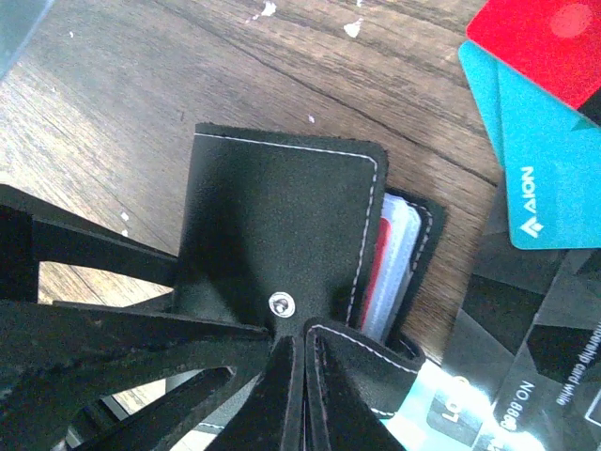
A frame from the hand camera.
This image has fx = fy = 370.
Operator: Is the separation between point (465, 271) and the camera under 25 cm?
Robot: yes
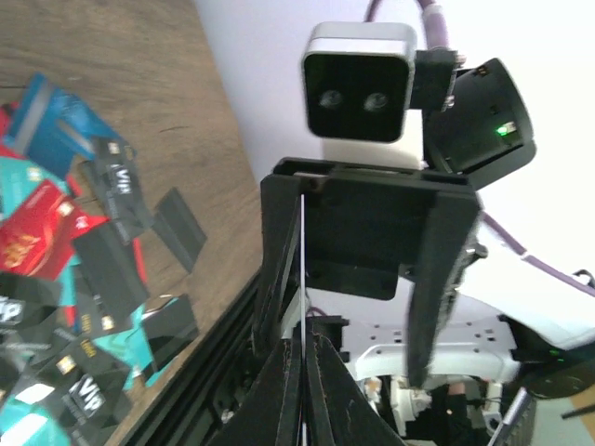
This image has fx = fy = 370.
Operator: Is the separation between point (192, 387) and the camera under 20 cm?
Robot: no
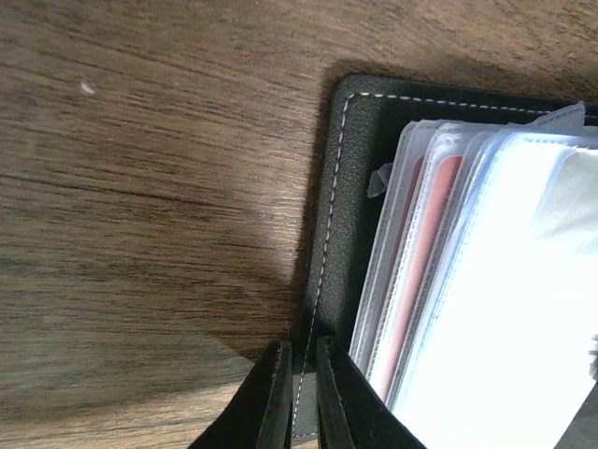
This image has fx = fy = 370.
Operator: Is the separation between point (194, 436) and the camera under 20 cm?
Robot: yes
